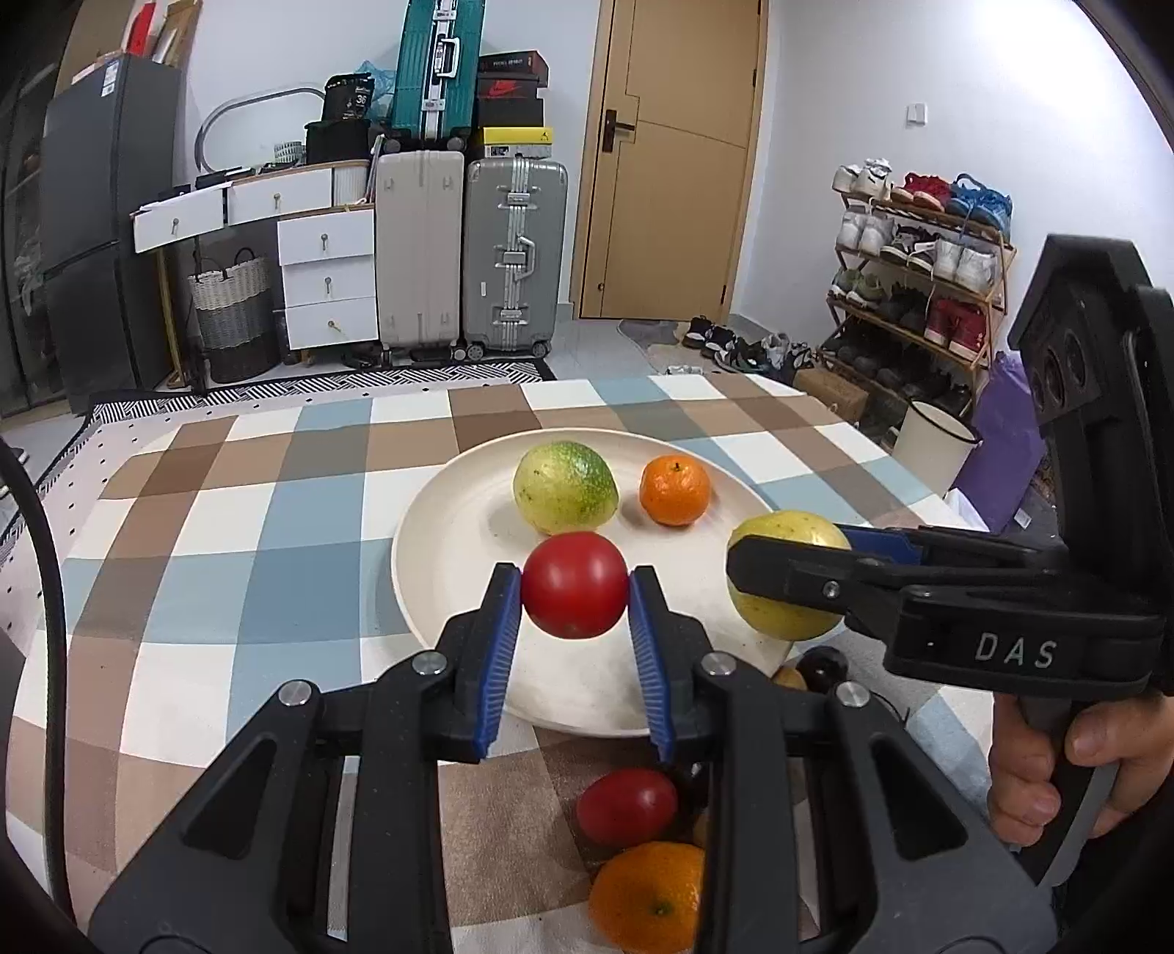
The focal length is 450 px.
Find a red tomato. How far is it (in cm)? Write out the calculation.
Location: (577, 574)
Edges: (574, 533), (574, 638)
Span in pixels = 638 − 533 = 105 px
True span ≈ 2.9 cm
Distance from the camera = focal length × true span ÷ span in pixels = 450 × 2.9 ÷ 105 = 12.4 cm
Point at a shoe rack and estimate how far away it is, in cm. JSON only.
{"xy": [837, 306], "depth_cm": 141.3}
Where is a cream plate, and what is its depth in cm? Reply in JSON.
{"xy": [462, 525], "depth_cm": 23.4}
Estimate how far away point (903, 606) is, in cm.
7.6
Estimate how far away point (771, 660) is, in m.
0.158
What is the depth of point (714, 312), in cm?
232.5
